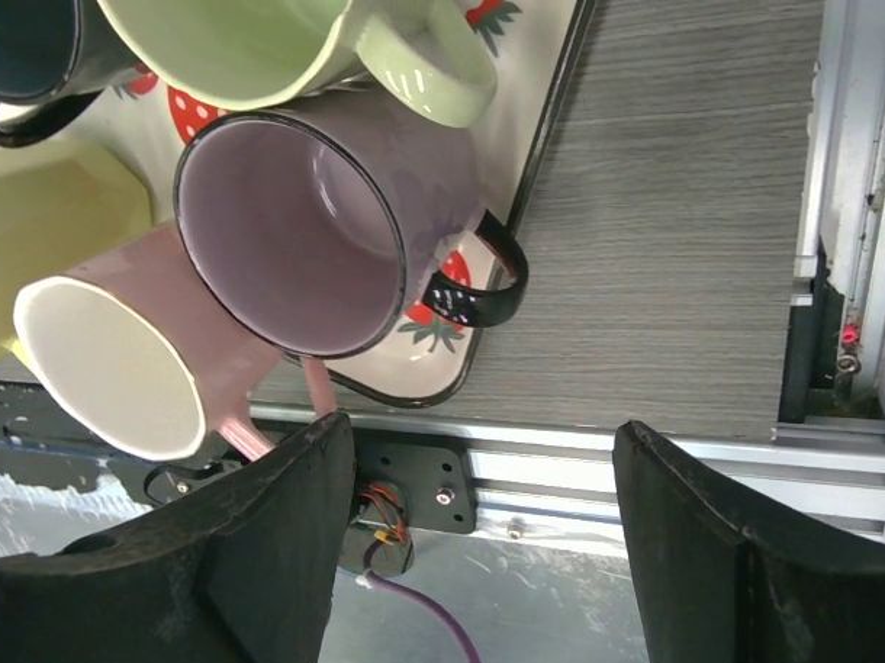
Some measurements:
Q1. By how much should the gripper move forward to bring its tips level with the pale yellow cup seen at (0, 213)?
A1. 122mm

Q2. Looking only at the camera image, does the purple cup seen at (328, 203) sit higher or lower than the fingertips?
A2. higher

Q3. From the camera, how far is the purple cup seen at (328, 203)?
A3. 231mm

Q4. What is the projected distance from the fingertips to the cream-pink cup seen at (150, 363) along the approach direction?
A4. 50mm

